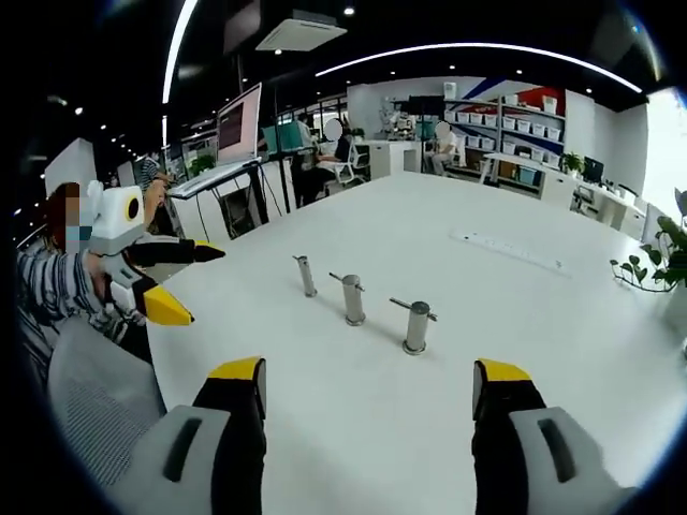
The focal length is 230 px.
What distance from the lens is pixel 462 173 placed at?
4240mm

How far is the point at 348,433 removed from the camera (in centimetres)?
16.0

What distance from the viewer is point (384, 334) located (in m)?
0.261

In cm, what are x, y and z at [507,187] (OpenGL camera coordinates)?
(306.6, 153.4, -371.8)

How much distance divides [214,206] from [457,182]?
5.992ft

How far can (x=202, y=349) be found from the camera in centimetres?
24.0

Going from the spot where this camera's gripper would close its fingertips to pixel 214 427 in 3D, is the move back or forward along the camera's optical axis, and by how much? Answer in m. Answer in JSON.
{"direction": "back", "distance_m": 0.078}

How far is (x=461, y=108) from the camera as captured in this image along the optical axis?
13.288ft

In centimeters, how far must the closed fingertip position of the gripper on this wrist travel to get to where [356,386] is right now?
10.1

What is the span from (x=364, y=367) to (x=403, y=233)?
12.87 inches

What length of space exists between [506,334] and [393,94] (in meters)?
6.319

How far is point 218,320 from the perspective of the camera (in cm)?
28.8

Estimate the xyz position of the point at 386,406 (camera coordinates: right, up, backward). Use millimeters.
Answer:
(28, -137, -183)

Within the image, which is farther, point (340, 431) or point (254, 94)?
point (254, 94)

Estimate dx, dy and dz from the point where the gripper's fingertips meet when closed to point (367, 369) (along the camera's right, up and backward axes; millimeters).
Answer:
(7, -52, -96)

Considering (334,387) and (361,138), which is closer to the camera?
(334,387)

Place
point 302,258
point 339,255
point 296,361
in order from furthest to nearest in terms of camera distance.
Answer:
point 339,255 → point 302,258 → point 296,361

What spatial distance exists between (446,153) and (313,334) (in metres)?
4.356

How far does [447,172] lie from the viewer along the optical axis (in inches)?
158.41

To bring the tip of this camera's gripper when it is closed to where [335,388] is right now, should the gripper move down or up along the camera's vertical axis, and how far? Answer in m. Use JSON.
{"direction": "down", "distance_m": 0.066}

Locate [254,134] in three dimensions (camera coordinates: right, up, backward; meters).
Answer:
(-0.295, 0.368, -0.531)

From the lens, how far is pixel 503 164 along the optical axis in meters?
3.663

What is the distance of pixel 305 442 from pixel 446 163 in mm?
4592

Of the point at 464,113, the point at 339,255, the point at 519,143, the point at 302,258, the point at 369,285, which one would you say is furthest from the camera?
the point at 464,113

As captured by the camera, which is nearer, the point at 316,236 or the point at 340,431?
the point at 340,431

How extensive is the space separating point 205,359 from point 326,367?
0.538ft

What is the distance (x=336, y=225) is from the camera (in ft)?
1.776
